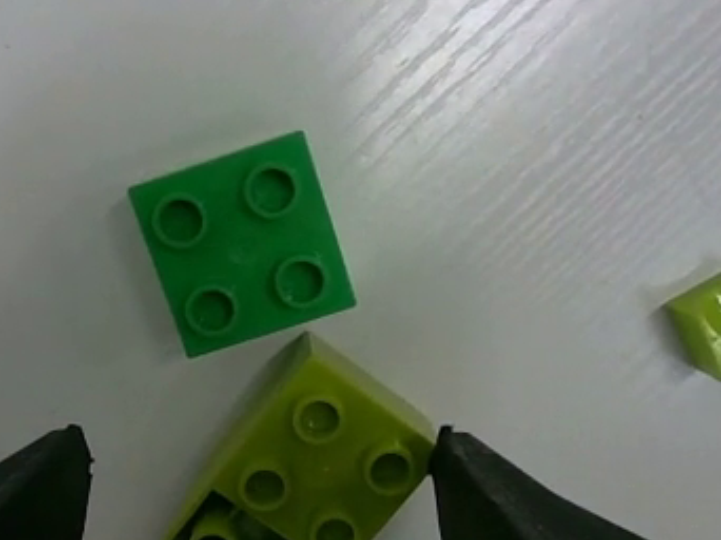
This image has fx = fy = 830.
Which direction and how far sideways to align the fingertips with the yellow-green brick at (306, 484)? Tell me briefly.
9 mm to the right or so.
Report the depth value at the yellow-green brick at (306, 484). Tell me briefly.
The camera is 145 mm from the yellow-green brick at (306, 484).
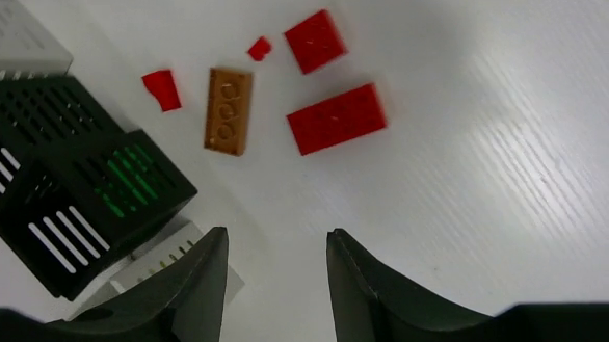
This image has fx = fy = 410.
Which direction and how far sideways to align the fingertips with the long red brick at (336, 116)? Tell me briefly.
39 mm to the right or so.
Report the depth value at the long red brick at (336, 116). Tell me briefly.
The camera is 278 mm from the long red brick at (336, 116).
